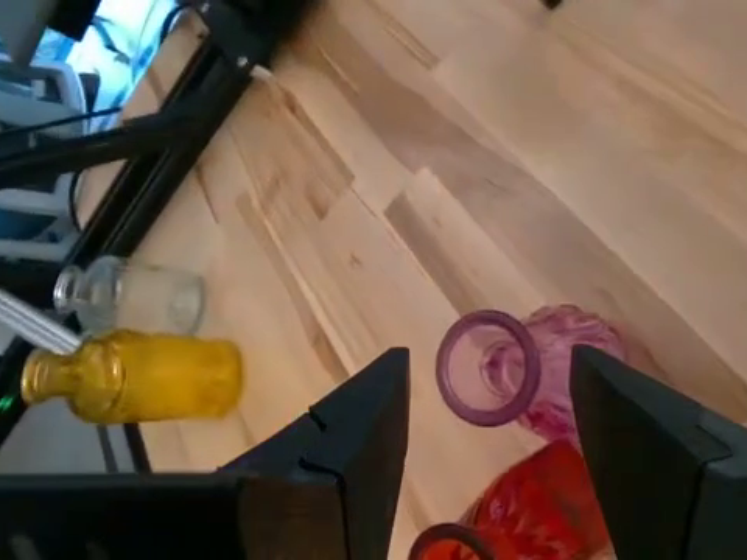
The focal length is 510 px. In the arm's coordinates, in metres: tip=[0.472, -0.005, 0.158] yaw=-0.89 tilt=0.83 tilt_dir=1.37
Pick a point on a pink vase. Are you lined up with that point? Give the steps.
Pink vase: pixel (505, 357)
Spot straight below the gripper: (659, 390)
Error right in the image ≈ -0.025 m
Error up in the image ≈ 0.009 m
Image right, in the arm's axes = (cos(yaw), sin(yaw)) = (cos(-0.89), sin(-0.89)) = (0.629, -0.777)
Image up, in the arm's axes = (-sin(yaw), cos(yaw)) = (0.777, 0.629)
Move = error right · image right + error up · image up = -0.025 · (0.629, -0.777) + 0.009 · (0.777, 0.629) = (-0.009, 0.025) m
Goal = tip + move = (0.472, -0.005) + (-0.009, 0.025) = (0.463, 0.020) m
Distance to move = √((-0.009)² + 0.025²) = 0.027 m
Lined up (within 0.02 m)? 0.027 ≥ 0.02, so no
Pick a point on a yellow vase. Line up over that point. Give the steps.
Yellow vase: pixel (139, 378)
Spot straight below the gripper: (659, 390)
Error right in the image ≈ -0.307 m
Error up in the image ≈ 0.010 m
Image right, in the arm's axes = (cos(yaw), sin(yaw)) = (cos(-0.89), sin(-0.89)) = (0.629, -0.777)
Image up, in the arm's axes = (-sin(yaw), cos(yaw)) = (0.777, 0.629)
Move = error right · image right + error up · image up = -0.307 · (0.629, -0.777) + 0.010 · (0.777, 0.629) = (-0.185, 0.245) m
Goal = tip + move = (0.472, -0.005) + (-0.185, 0.245) = (0.287, 0.240) m
Distance to move = √((-0.185)² + 0.245²) = 0.307 m
Lined up to begin with (within 0.02 m)? 0.307 ≥ 0.02, so no
